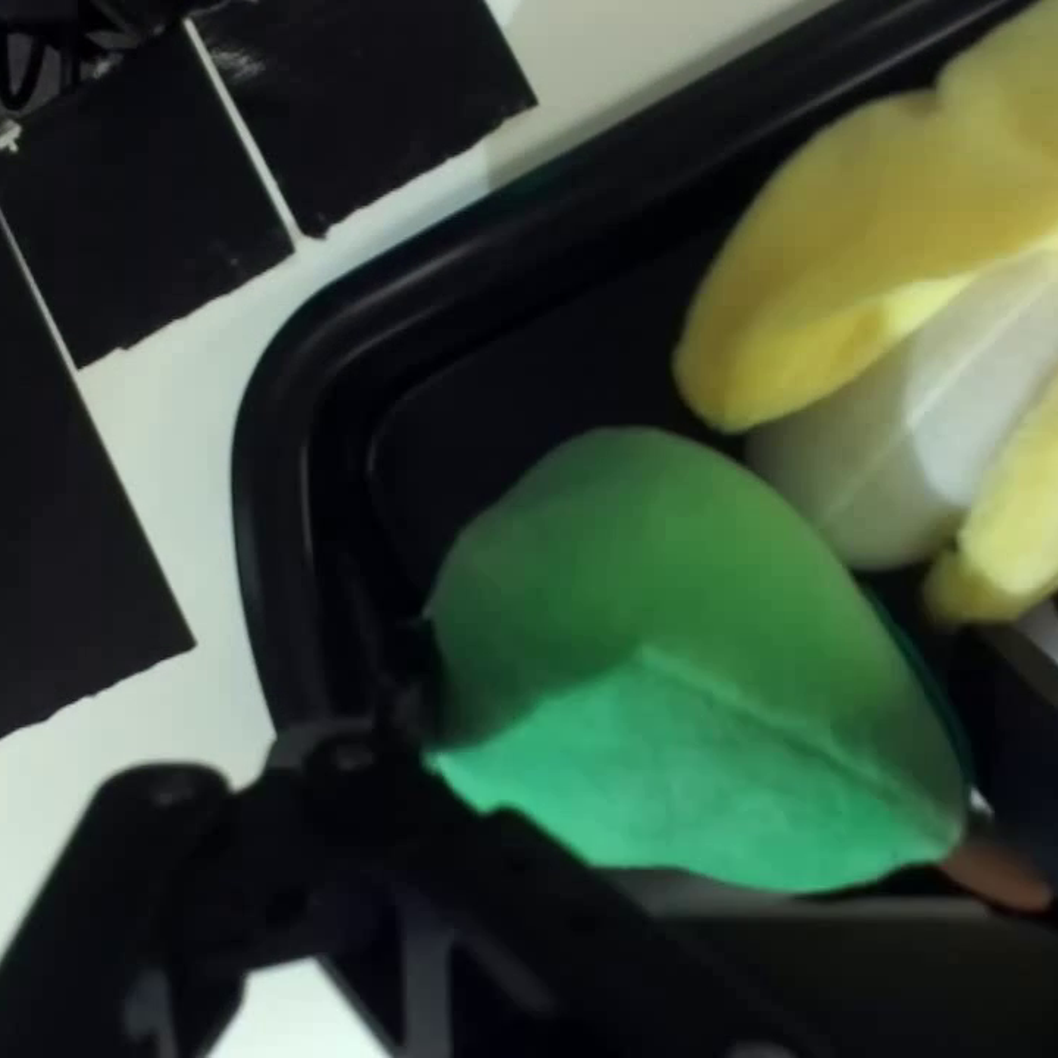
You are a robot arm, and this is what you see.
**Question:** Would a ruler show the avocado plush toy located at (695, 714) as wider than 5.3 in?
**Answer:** no

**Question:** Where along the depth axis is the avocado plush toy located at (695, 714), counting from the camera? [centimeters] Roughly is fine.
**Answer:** 14

